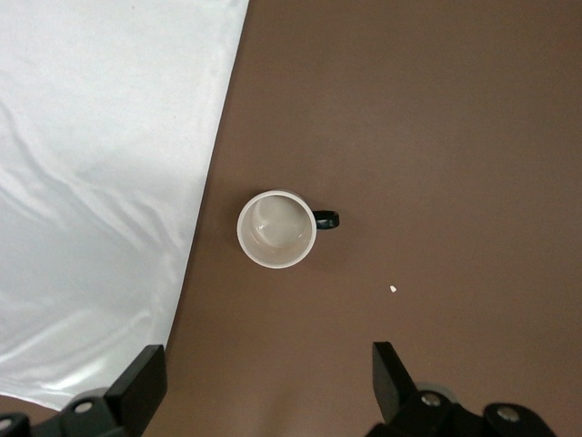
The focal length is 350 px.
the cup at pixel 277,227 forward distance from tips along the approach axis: 13.7in
